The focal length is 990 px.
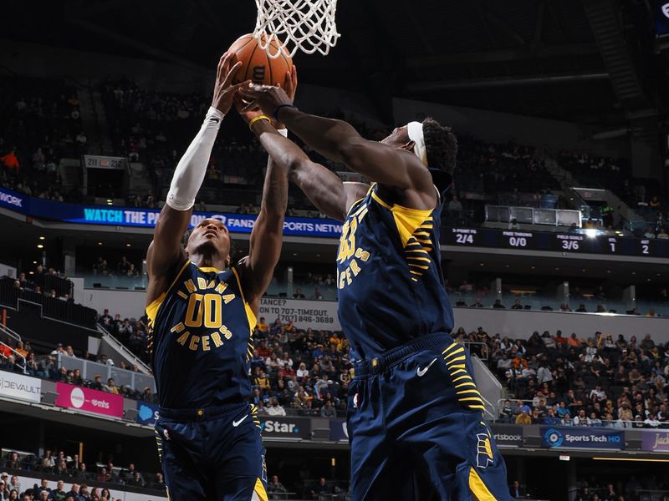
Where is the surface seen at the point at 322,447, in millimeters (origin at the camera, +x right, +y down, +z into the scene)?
(-353, 5765, 28812)

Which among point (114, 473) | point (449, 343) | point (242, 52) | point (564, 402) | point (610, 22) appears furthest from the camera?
point (610, 22)

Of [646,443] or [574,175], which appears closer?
[646,443]

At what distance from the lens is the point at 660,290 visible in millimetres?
42312

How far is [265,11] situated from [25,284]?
23.6 m

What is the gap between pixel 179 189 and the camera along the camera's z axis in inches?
234

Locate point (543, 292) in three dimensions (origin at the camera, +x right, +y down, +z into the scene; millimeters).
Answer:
(8628, 1746, 40875)

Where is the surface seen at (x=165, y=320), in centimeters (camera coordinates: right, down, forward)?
(-103, 43, 604)

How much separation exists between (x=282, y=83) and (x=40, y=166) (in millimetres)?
32176

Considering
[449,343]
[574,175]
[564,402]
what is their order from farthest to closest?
[574,175]
[564,402]
[449,343]

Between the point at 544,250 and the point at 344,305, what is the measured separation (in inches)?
1341

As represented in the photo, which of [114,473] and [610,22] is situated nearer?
[114,473]

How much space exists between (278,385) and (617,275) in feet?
62.6

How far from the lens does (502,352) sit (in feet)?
107

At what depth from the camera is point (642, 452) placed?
1120 inches

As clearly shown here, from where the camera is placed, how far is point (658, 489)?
104 feet

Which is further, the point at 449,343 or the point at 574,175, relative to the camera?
the point at 574,175

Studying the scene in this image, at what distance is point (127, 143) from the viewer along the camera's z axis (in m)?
39.5

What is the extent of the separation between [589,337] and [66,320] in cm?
1868

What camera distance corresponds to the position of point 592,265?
3975 centimetres

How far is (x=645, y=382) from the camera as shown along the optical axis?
102 feet

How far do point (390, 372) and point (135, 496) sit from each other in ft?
67.9

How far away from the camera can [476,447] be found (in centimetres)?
459
